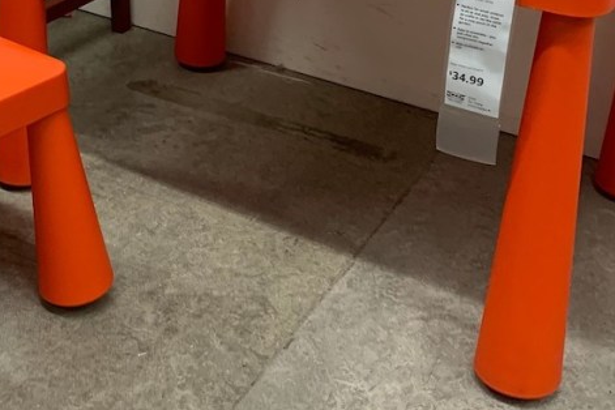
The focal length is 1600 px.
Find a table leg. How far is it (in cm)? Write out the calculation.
Pixel: (538, 222)
Opposite edges: (515, 396), (568, 18)
Size in pixels = √((568 − 515)² + (396 − 18)²) = 382 px
Actual size ≈ 40.8 cm
Distance from the camera = focal length × actual size ÷ size in pixels = 1600 × 40.8 ÷ 382 = 170.9 cm
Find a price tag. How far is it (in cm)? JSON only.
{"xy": [477, 55], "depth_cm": 165.7}
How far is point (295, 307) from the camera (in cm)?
192.3
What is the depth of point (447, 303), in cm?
193.1
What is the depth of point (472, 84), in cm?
167.7
